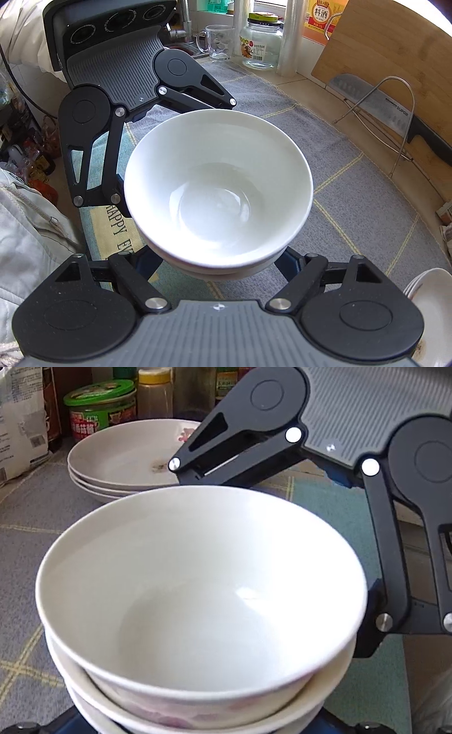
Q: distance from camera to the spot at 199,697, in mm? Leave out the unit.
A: 74
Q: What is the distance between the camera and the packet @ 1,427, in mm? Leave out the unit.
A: 386
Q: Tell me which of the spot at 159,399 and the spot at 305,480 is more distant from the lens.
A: spot at 159,399
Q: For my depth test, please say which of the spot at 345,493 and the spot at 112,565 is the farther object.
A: spot at 345,493
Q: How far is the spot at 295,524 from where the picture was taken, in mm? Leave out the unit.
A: 148
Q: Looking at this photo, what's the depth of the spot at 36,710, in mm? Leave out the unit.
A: 189
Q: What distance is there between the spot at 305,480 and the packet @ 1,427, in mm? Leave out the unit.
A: 376
